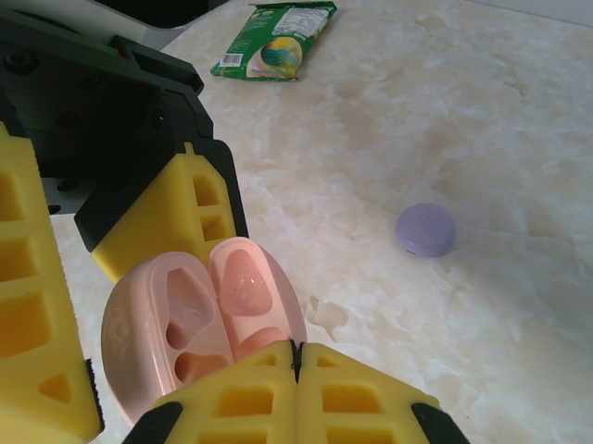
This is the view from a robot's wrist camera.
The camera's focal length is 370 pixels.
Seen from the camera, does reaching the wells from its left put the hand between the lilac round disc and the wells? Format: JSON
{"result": "no"}
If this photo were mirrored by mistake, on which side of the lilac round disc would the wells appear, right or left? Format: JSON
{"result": "right"}
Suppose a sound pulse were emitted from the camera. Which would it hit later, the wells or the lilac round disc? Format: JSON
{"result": "the lilac round disc"}
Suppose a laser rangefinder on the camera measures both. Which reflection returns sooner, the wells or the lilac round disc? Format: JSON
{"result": "the wells"}
